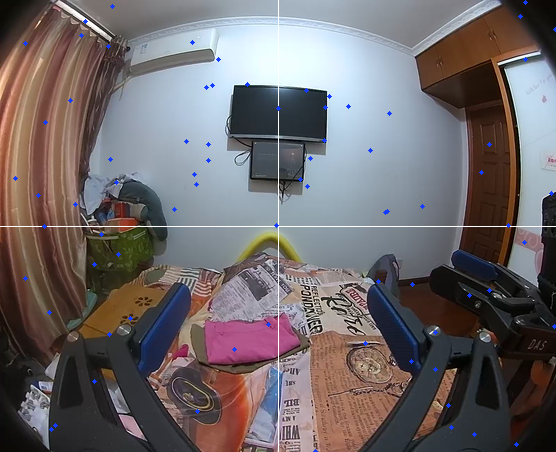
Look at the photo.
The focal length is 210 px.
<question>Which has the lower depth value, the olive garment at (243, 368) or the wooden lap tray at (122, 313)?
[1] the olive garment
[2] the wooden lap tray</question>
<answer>[1]</answer>
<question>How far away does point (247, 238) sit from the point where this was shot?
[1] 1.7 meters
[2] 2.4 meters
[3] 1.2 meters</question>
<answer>[1]</answer>
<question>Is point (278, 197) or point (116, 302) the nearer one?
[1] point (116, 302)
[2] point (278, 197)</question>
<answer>[1]</answer>
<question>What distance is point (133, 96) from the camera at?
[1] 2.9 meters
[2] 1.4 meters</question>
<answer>[2]</answer>
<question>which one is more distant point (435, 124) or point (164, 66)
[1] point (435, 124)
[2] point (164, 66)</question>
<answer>[1]</answer>
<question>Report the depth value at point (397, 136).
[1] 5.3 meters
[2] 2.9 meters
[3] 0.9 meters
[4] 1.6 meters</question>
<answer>[4]</answer>
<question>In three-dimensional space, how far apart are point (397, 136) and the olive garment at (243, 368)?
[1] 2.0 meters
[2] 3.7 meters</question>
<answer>[1]</answer>
